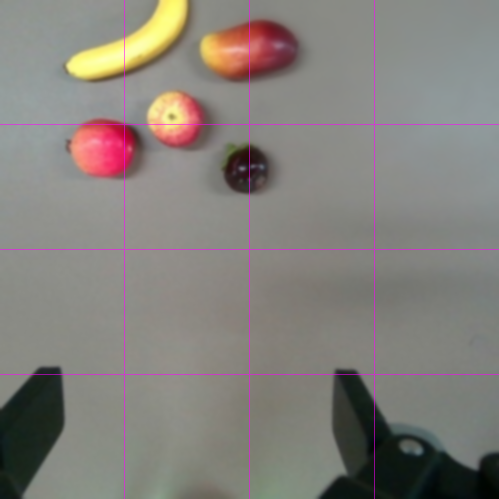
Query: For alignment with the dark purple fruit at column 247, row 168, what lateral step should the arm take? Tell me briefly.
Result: From here, 3.5 cm right.
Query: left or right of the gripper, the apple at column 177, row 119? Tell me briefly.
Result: Left, I think.
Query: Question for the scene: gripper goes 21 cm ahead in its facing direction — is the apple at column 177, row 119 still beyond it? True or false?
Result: true
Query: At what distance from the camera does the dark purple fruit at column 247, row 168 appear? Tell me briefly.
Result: Somewhere near 58.3 cm.
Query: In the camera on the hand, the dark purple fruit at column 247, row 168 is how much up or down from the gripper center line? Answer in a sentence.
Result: That's 8.9 cm up, gripper frame.
